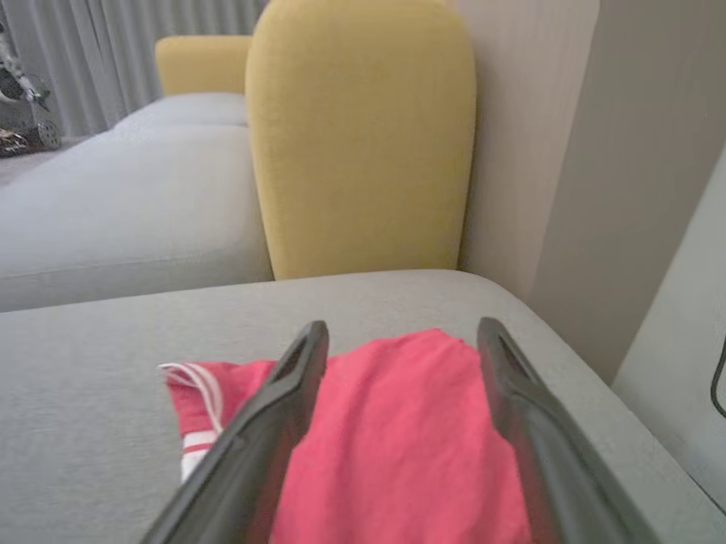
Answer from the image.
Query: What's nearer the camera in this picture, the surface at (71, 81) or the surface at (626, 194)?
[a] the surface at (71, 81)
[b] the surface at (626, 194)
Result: b
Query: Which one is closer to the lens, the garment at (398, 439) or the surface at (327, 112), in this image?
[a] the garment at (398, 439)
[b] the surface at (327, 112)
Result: a
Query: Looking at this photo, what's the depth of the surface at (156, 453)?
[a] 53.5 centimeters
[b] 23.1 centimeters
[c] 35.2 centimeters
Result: b
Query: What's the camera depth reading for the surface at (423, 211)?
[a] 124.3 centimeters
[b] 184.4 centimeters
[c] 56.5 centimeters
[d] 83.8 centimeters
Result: c
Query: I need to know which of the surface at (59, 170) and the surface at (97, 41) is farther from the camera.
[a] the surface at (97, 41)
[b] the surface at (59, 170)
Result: a
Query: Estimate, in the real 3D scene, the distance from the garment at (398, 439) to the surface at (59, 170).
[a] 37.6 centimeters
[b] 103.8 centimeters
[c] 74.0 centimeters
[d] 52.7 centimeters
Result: b
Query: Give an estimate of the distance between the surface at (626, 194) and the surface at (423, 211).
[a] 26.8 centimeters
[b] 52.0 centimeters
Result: a
